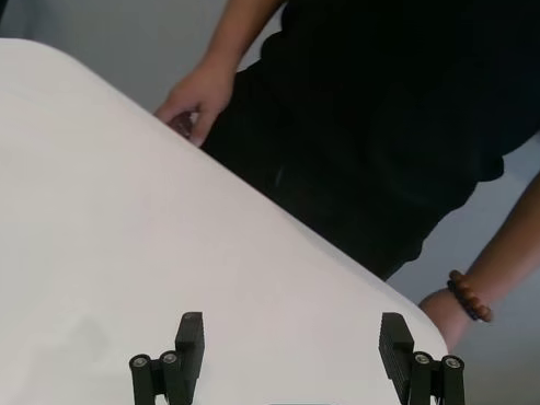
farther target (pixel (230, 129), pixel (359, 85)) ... Pixel (230, 129)
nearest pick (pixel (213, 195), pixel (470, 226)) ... Pixel (213, 195)
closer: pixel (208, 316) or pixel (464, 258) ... Pixel (208, 316)
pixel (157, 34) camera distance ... 55.6 inches
